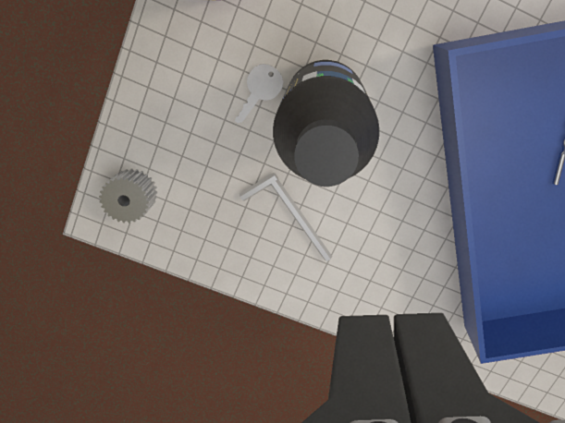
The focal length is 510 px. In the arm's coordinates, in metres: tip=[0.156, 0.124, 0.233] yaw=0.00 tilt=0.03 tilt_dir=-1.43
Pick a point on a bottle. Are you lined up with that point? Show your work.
Bottle: at (325, 123)
Where the gripper would land: (352, 153)
Gap right in the picture ≈ -0.012 m
Gap up in the picture ≈ 0.014 m
Picture right, in the arm's axes = (cos(yaw), sin(yaw)) = (cos(0.00), sin(0.00)) = (1.000, 0.000)
Picture up, in the arm's axes = (-sin(yaw), cos(yaw)) = (0.000, 1.000)
Move = gap right * picture right + gap up * picture up = -0.012 * (1.000, 0.000) + 0.014 * (0.000, 1.000) = (-0.012, 0.014) m
New position = tip + move = (0.156, 0.124) + (-0.012, 0.014) = (0.144, 0.138) m
Length of the move = sqrt((-0.012)^2 + 0.014^2) = 0.018 m
Lined up (within 0.02 m)? 0.018 < 0.02, so yes
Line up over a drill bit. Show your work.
Drill bit: at (563, 153)
Where the gripper would land: (352, 153)
Gap right in the picture ≈ 0.169 m
Gap up in the picture ≈ -0.049 m
Picture right, in the arm's axes = (cos(yaw), sin(yaw)) = (cos(0.00), sin(0.00)) = (1.000, 0.000)
Picture up, in the arm's axes = (-sin(yaw), cos(yaw)) = (0.000, 1.000)
Move = gap right * picture right + gap up * picture up = 0.169 * (1.000, 0.000) + (-0.049) * (0.000, 1.000) = (0.169, -0.049) m
New position = tip + move = (0.156, 0.124) + (0.169, -0.049) = (0.325, 0.075) m
Length of the move = sqrt(0.169^2 + (-0.049)^2) = 0.176 m
Lined up before moving (within 0.02 m)? 0.176 >= 0.02, so no
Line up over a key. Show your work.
Key: at (261, 87)
Where the gripper would land: (352, 153)
Gap right in the picture ≈ -0.059 m
Gap up in the picture ≈ 0.011 m
Picture right, in the arm's axes = (cos(yaw), sin(yaw)) = (cos(0.00), sin(0.00)) = (1.000, 0.000)
Picture up, in the arm's axes = (-sin(yaw), cos(yaw)) = (0.000, 1.000)
Move = gap right * picture right + gap up * picture up = -0.059 * (1.000, 0.000) + 0.011 * (0.000, 1.000) = (-0.059, 0.011) m
New position = tip + move = (0.156, 0.124) + (-0.059, 0.011) = (0.097, 0.135) m
Length of the move = sqrt((-0.059)^2 + 0.011^2) = 0.060 m
Lined up before moving (within 0.02 m)? 0.060 >= 0.02, so no
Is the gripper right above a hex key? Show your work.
Hex key: at (291, 207)
Where the gripper would land: (352, 153)
Gap right in the picture ≈ -0.042 m
Gap up in the picture ≈ -0.084 m
Picture right, in the arm's axes = (cos(yaw), sin(yaw)) = (cos(0.00), sin(0.00)) = (1.000, 0.000)
Picture up, in the arm's axes = (-sin(yaw), cos(yaw)) = (0.000, 1.000)
Move = gap right * picture right + gap up * picture up = -0.042 * (1.000, 0.000) + (-0.084) * (0.000, 1.000) = (-0.042, -0.084) m
New position = tip + move = (0.156, 0.124) + (-0.042, -0.084) = (0.114, 0.040) m
Length of the move = sqrt((-0.042)^2 + (-0.084)^2) = 0.094 m
Lined up (within 0.02 m)? 0.094 >= 0.02, so no
